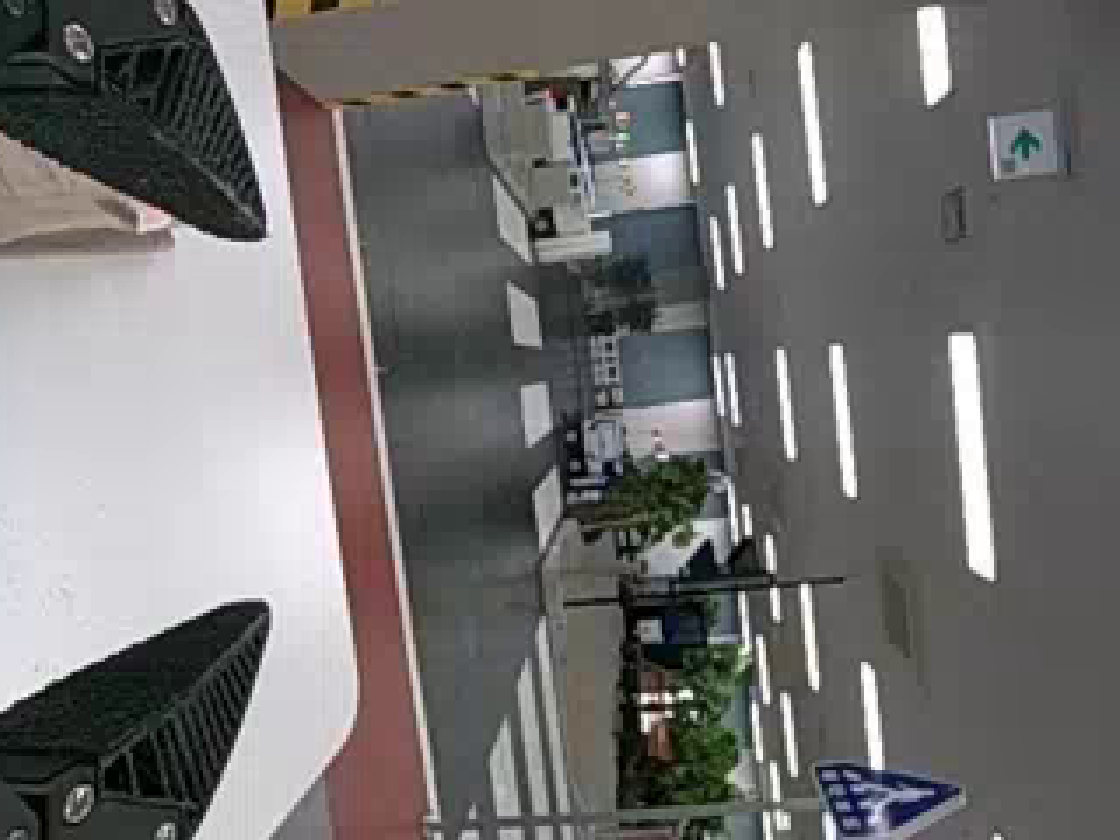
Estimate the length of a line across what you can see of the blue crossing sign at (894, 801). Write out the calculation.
True size ≈ 47.4 cm
Endpoints: (824, 801), (964, 801)
Apparent size = 964 - 824 = 140 px
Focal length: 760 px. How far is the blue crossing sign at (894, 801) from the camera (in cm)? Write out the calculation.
Distance from the camera = focal length · true size / apparent size = 760 · 47.4 / 140 = 257.3 cm
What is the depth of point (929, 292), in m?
4.214
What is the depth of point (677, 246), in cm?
893.7
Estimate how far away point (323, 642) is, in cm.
51.3
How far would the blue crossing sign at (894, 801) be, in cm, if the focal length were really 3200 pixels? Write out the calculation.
Distance from the camera = focal length · true size / apparent size = 3200 · 47.4 / 140 = 1083.4 cm
